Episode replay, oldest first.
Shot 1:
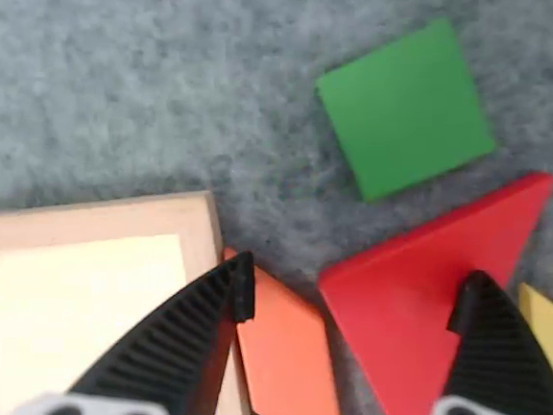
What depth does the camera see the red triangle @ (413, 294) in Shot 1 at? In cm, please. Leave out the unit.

11.7

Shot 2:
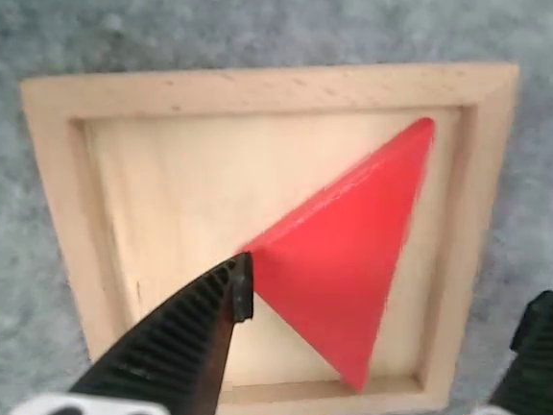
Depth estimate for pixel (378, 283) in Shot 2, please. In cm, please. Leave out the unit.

13.5

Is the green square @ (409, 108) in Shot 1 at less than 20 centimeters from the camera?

yes

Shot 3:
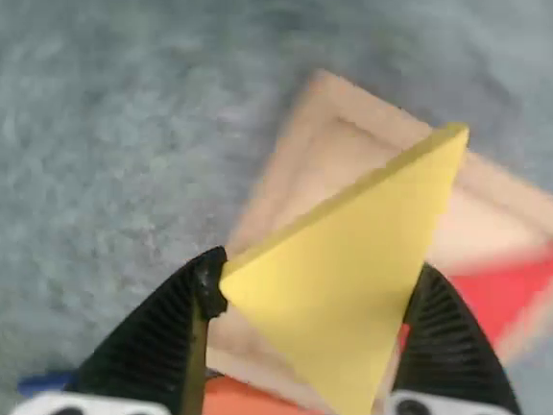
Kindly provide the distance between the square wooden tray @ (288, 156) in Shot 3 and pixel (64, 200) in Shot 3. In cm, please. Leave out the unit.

8.0

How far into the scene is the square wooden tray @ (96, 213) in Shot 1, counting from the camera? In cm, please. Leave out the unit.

11.9

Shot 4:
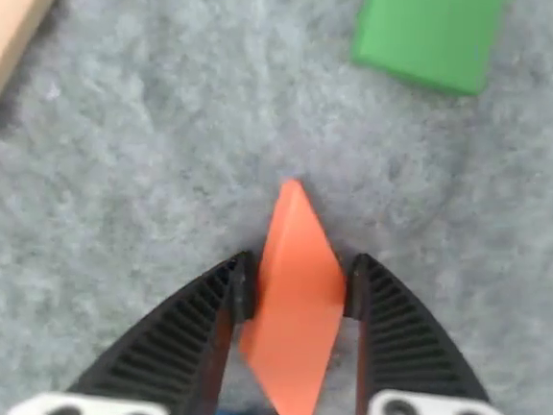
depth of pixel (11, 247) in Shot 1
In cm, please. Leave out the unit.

12.7

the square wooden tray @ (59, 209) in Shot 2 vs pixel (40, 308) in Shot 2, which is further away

pixel (40, 308) in Shot 2

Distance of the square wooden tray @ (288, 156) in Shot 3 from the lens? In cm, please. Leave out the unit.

14.3

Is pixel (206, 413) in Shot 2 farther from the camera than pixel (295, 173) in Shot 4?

no

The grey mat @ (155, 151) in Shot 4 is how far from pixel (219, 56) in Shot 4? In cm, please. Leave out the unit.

2.9

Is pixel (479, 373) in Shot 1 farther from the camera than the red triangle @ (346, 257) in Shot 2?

no

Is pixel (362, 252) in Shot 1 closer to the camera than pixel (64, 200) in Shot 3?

yes

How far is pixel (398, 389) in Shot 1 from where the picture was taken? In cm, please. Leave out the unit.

12.6

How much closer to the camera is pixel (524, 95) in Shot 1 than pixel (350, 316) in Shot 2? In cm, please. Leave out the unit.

3.0

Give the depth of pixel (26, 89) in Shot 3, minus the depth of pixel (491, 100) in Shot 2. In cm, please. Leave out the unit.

2.3

